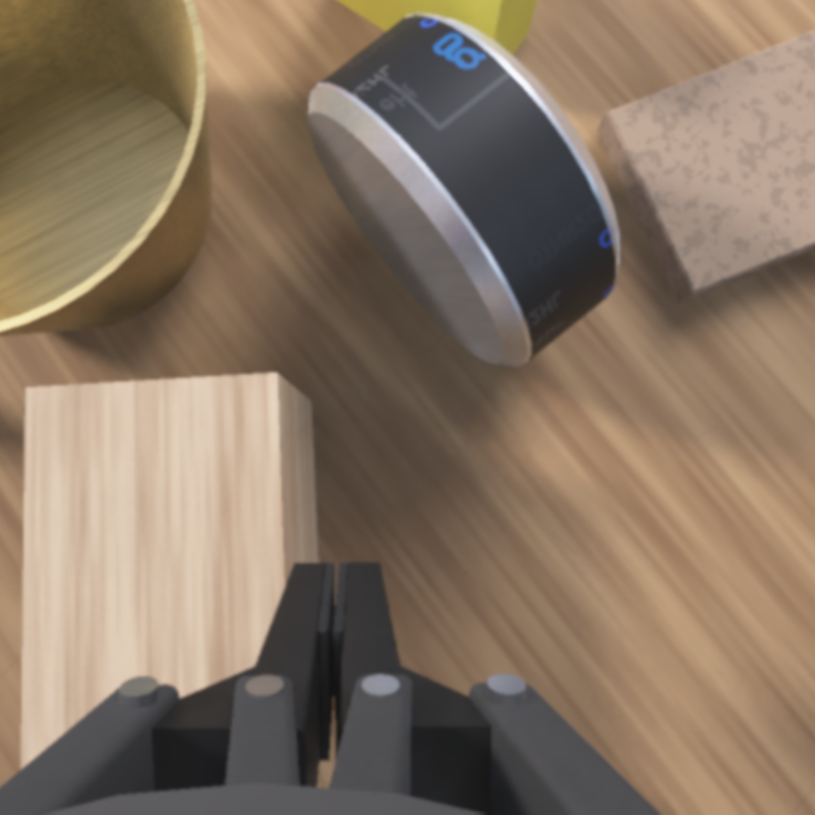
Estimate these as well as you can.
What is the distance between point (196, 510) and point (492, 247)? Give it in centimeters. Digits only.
8.3

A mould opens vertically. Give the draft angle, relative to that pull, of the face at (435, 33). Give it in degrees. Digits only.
58

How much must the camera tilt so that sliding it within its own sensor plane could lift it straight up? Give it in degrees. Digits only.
85

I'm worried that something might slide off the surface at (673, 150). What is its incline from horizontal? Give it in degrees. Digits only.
0

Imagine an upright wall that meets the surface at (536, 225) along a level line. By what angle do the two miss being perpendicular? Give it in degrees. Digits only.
35

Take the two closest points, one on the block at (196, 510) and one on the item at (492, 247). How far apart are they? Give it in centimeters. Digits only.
4.4

